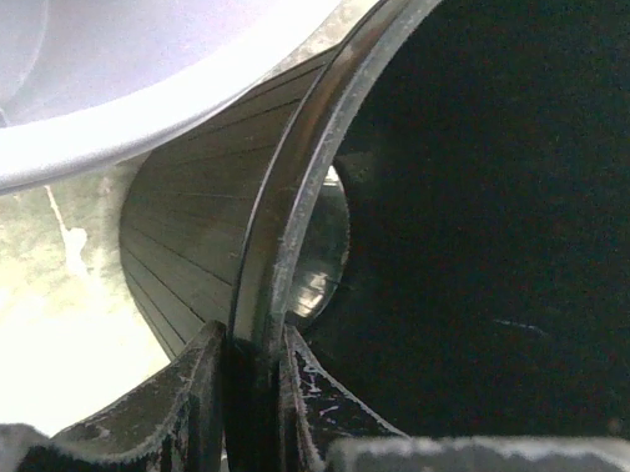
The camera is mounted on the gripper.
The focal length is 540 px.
<question>From the wrist camera, does the large container at 482,197 show up left or right of the gripper? Return JSON.</question>
<answer>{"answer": "right"}</answer>
<question>Determine the axial distance between the fingertips and the large container at 482,197. (in millimetres) Return JSON.</question>
<answer>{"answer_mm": 130}</answer>
